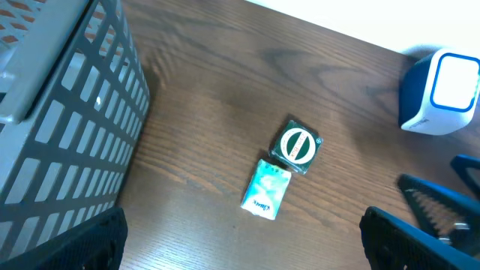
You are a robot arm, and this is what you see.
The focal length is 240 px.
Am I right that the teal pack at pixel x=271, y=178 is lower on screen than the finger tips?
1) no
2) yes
1) no

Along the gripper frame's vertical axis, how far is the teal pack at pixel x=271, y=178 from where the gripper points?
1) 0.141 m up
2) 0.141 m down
2) 0.141 m down

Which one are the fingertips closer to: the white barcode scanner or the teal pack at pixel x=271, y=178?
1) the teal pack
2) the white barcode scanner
1) the teal pack

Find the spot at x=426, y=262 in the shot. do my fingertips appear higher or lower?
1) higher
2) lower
1) higher

